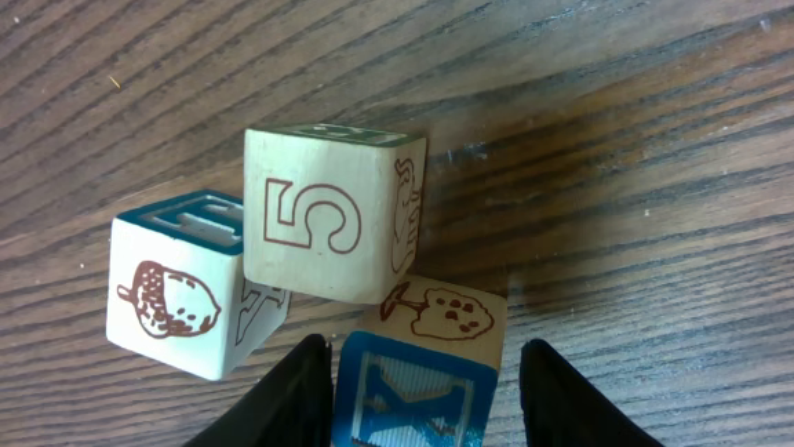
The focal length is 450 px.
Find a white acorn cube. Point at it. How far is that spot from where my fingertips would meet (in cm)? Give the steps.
Where the fingertips would meet: at (436, 361), depth ≈ 9.5 cm
White acorn cube: at (195, 316), depth ≈ 9.4 cm
Forward = object depth - fingertip depth = 9.4 - 9.5 = -0.1 cm
Right of the fingertips ≈ -5.1 cm
Down from the fingertips ≈ -1.0 cm
Straight-line distance = √(forward² + right² + down²) = √((-0.1)² + (-5.1)² + (-1.0)²) = 5.2 cm
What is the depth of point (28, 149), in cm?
13.0
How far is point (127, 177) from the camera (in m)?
0.125
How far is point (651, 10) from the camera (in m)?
0.092
